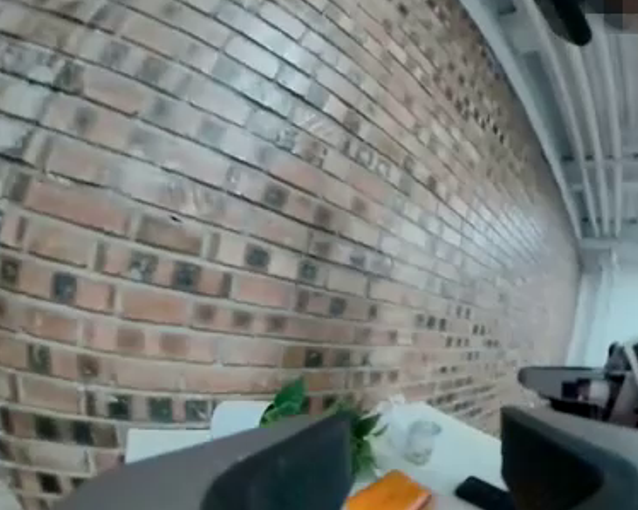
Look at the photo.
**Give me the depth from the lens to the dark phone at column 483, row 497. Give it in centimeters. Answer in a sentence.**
It's roughly 25 centimetres from the lens.

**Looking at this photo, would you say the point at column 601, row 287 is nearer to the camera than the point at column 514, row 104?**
No.

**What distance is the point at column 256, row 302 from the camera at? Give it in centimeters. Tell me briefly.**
Roughly 49 centimetres from the viewpoint.

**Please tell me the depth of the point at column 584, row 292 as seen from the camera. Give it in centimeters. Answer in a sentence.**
The point at column 584, row 292 sits about 208 centimetres away.

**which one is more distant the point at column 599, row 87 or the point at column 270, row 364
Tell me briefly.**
Looks like the point at column 599, row 87.

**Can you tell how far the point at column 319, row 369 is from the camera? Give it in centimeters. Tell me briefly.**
55 centimetres, roughly.

